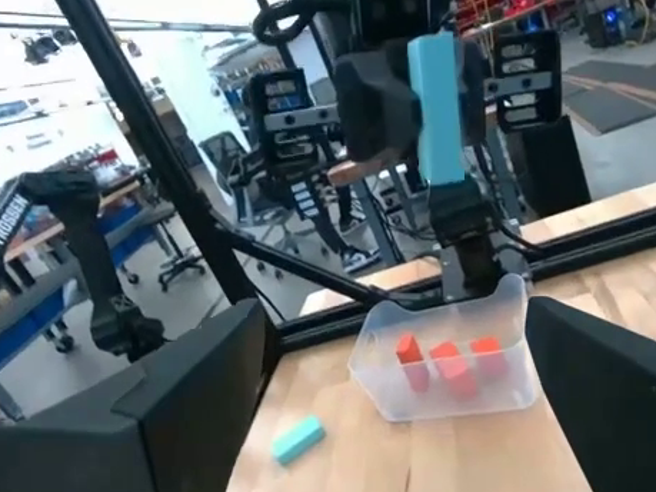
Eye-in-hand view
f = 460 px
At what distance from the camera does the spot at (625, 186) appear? 248.1 centimeters
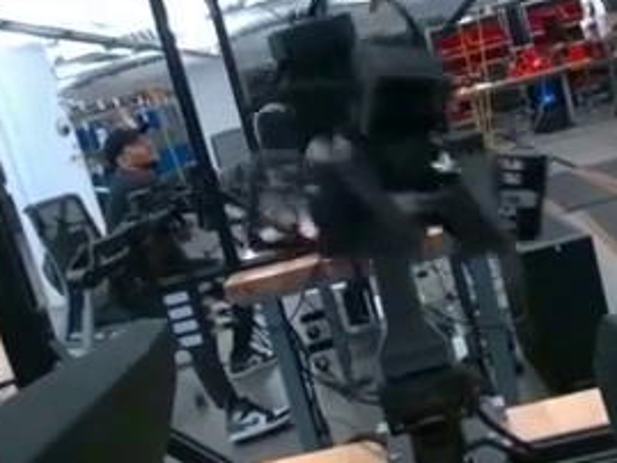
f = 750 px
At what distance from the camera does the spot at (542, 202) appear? 47.0 centimeters
